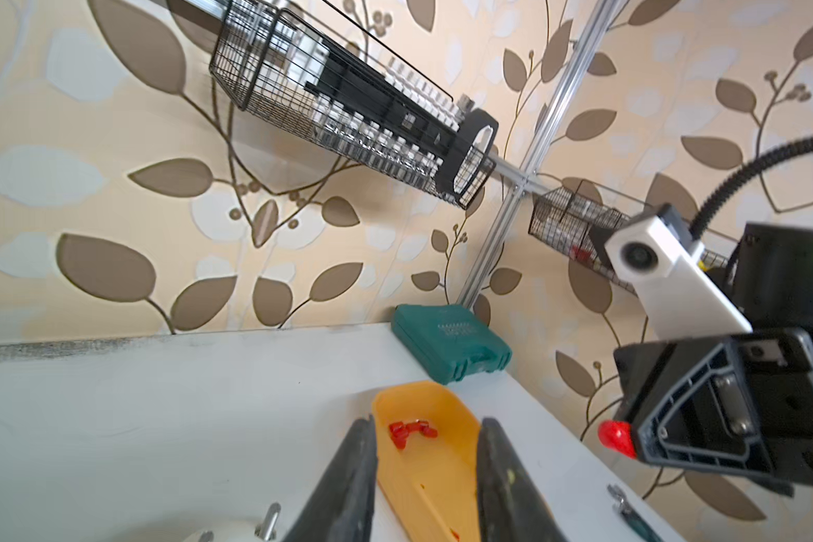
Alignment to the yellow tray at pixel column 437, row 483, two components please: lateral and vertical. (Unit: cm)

1.3 cm to the right; 39.1 cm down

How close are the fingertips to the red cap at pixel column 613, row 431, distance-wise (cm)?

13.1 cm

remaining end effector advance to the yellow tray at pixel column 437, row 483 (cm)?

21.2 cm

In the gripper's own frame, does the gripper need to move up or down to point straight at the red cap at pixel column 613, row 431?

down

